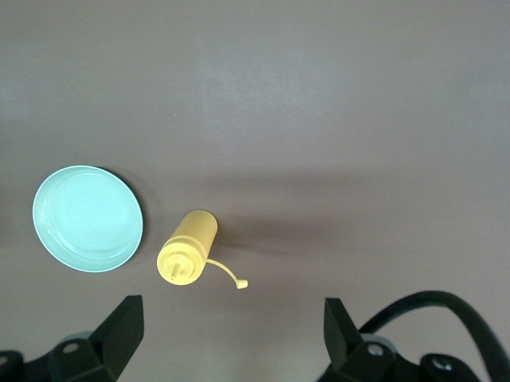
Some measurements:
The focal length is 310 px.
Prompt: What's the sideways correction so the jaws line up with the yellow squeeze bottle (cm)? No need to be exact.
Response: 8 cm to the left

